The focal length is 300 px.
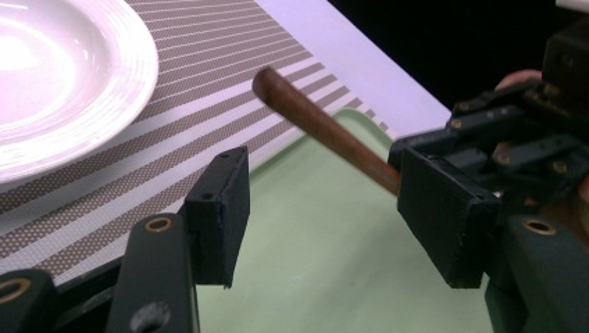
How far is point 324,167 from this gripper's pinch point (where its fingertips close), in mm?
172

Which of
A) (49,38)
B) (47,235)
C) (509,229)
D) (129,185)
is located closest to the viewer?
(509,229)

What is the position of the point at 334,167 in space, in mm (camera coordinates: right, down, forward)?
(40, 1, 290)

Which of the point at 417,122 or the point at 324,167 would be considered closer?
the point at 324,167

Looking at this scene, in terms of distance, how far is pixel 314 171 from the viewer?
0.275 metres

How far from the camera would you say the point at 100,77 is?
205 mm

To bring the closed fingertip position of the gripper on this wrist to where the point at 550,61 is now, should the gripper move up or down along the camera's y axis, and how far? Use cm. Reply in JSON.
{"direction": "up", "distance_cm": 6.2}

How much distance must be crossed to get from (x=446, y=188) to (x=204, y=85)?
249 mm

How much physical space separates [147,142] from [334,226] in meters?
0.159

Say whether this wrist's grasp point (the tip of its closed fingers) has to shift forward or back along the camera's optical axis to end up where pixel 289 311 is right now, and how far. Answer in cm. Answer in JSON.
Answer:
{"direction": "forward", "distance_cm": 8.1}

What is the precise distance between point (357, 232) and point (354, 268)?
0.108 feet

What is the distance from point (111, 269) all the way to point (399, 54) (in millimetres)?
681

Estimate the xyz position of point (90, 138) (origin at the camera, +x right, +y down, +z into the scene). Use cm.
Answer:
(-11.2, -1.6, 16.6)

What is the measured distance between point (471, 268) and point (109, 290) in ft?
0.277

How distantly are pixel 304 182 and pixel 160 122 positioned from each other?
127mm

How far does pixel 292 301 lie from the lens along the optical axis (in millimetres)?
197

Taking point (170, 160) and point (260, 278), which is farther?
point (170, 160)

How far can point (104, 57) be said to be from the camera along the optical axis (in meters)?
0.213

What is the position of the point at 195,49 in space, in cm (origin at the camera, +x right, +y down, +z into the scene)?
(-9.9, -11.8, 30.2)

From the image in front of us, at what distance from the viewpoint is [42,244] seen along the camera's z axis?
15.8 centimetres

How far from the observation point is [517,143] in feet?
0.572

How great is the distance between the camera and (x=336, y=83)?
0.385m

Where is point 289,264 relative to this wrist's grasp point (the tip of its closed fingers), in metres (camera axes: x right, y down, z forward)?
(-0.013, 0.063, 0.099)

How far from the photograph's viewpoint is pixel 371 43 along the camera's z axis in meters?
0.508

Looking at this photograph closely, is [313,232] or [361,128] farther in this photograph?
[361,128]

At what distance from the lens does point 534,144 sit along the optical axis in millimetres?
149

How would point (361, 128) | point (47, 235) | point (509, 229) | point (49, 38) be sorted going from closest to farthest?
point (509, 229)
point (47, 235)
point (49, 38)
point (361, 128)
